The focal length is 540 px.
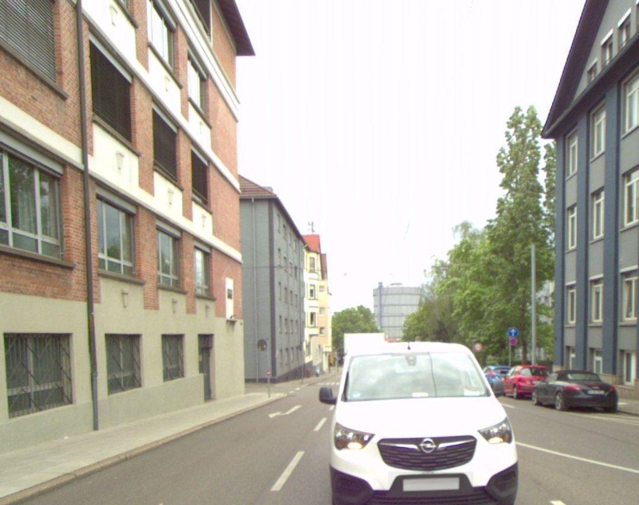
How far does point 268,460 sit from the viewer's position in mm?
9385

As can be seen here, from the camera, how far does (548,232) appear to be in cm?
4003

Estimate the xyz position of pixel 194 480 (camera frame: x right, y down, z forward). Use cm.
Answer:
(-192, 348, 796)

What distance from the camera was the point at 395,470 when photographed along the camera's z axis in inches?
169

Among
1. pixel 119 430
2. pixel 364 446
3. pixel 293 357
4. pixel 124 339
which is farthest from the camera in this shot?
pixel 293 357

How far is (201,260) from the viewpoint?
24402mm

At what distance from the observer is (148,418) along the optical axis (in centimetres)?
1591

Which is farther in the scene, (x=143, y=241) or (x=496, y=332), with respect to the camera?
(x=496, y=332)

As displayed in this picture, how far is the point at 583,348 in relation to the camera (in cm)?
2438

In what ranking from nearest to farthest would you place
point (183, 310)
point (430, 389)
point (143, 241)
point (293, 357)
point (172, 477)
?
point (430, 389) < point (172, 477) < point (143, 241) < point (183, 310) < point (293, 357)

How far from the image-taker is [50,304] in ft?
38.4

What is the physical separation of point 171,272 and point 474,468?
16778 mm

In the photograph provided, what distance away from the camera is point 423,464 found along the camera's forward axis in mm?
4249

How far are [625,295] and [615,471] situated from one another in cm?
1612

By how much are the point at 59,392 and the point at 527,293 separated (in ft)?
108

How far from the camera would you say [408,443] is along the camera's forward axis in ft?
14.4

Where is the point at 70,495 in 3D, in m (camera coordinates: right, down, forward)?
(-3.50, 3.40, 7.39)

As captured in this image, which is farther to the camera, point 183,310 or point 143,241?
point 183,310

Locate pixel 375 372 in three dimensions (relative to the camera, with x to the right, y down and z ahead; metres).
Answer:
(0.64, 1.37, 6.06)

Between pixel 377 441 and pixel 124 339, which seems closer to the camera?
pixel 377 441

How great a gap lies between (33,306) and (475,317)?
43611 millimetres

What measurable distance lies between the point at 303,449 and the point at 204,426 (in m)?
5.37

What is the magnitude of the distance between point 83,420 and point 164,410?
4.97 m
